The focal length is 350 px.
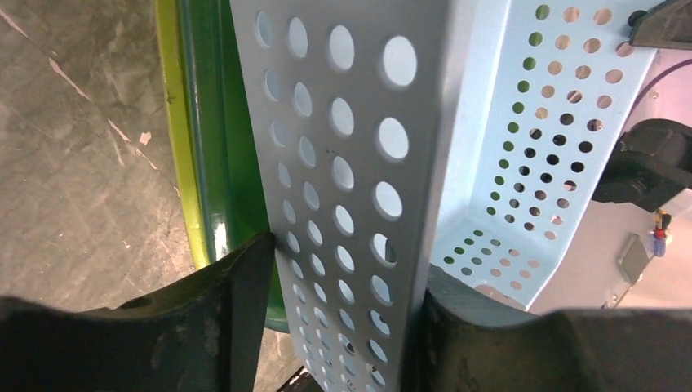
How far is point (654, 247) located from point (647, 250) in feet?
0.122

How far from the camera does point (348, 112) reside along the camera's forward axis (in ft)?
0.264

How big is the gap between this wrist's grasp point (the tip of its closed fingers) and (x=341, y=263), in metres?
0.039

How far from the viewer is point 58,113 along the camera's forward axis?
205 mm

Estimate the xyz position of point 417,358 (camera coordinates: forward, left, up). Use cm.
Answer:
(9.3, -1.9, -4.2)

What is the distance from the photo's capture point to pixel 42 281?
0.223 metres

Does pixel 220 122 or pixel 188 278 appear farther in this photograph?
pixel 220 122

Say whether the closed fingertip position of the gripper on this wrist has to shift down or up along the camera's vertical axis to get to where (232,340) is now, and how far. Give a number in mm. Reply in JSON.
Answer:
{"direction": "down", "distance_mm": 21}

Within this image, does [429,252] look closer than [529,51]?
Yes

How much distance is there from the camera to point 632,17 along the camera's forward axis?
0.604 feet

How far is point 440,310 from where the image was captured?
0.073 m

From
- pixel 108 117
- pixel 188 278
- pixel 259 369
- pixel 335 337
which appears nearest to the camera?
pixel 188 278

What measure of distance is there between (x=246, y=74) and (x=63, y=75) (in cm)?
16.8

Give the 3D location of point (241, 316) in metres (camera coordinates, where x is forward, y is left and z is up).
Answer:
(0.104, 0.030, -0.035)

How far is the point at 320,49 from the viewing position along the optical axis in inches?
3.13

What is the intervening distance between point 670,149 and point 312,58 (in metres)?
0.428

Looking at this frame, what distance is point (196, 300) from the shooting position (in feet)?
0.249

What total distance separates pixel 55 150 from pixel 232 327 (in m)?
0.193

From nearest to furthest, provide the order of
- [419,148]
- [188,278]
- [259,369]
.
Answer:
[419,148], [188,278], [259,369]

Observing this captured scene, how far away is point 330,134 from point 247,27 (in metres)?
0.039

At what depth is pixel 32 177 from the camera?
207 millimetres

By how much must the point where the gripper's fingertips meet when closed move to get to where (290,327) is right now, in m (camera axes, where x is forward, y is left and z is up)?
(0.022, 0.020, -0.045)

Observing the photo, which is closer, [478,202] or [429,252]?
[429,252]

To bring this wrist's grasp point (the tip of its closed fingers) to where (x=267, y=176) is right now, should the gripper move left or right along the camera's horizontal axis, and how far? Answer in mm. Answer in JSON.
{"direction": "left", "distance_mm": 21}

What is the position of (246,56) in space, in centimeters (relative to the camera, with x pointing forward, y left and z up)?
(10.2, 2.9, 4.1)

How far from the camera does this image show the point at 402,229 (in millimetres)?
82

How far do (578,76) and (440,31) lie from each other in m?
0.199
